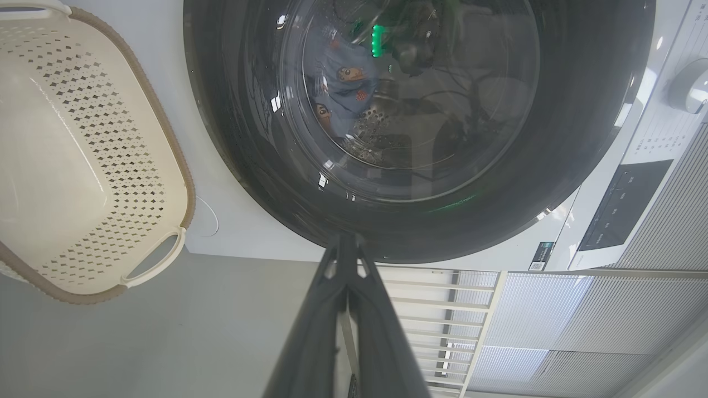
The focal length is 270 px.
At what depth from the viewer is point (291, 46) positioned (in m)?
0.32

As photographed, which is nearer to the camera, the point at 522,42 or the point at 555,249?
the point at 522,42

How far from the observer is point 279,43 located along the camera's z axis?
304 millimetres

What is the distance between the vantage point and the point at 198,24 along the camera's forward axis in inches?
10.49

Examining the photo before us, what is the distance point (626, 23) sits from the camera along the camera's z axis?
7.97 inches

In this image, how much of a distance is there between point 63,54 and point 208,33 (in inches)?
7.36

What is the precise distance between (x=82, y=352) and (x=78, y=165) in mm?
265

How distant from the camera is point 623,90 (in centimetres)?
22.7

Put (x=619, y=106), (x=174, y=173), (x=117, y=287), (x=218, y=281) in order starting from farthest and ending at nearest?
(x=218, y=281)
(x=174, y=173)
(x=117, y=287)
(x=619, y=106)

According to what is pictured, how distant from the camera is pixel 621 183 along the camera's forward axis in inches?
13.16

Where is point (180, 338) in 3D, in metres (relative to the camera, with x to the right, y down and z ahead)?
(-0.352, 0.285, 0.543)

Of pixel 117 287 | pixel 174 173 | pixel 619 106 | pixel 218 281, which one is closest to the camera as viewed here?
pixel 619 106

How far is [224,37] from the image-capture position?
273mm

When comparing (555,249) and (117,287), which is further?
(555,249)

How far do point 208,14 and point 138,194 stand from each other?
0.987ft

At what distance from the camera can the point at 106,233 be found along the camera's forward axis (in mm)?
375

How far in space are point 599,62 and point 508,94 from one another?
82 millimetres

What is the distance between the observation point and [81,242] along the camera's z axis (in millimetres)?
361

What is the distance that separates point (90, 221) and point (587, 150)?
651 millimetres

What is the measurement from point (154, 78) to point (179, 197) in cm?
16.9

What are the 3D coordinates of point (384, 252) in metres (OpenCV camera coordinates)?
(0.045, 0.078, 0.397)

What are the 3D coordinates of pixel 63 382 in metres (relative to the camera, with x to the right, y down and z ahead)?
(-0.388, 0.246, 0.333)
